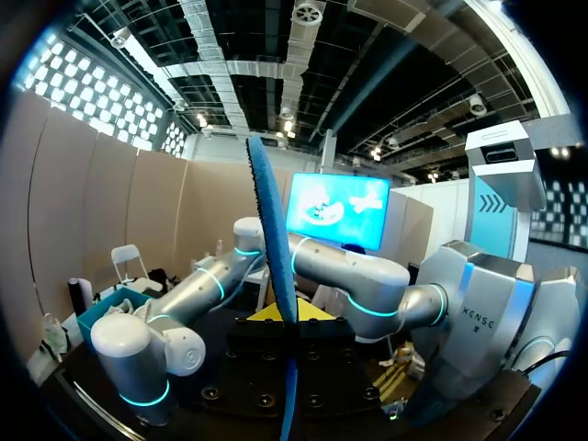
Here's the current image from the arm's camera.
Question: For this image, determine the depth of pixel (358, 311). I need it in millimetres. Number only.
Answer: 356

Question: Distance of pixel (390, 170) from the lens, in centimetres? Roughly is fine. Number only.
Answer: 752

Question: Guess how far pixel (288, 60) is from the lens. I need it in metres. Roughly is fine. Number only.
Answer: 2.87

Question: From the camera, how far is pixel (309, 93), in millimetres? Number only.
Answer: 4872

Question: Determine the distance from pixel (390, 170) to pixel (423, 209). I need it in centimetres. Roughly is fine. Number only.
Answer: 603

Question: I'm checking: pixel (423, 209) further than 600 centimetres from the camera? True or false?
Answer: False.

